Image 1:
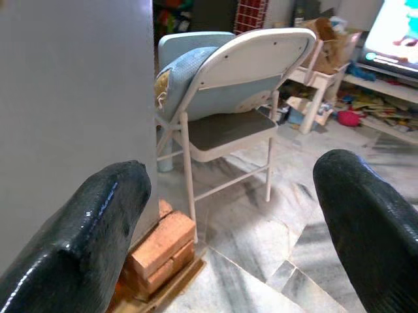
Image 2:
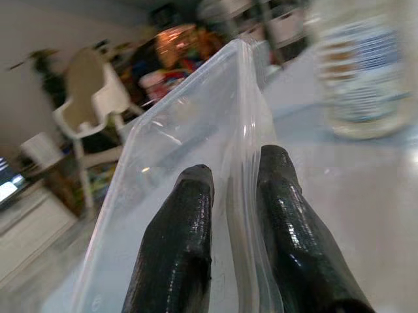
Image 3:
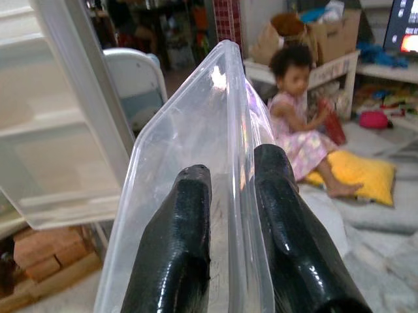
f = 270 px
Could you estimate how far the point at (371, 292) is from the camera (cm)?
79.5 cm.
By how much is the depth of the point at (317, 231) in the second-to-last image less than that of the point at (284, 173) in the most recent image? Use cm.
2.2 cm.
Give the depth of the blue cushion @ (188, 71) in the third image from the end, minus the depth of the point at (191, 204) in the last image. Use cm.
59.5 cm.
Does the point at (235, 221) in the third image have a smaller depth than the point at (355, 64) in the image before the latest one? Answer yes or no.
Yes.
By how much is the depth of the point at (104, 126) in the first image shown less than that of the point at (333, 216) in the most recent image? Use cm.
54.5 cm.
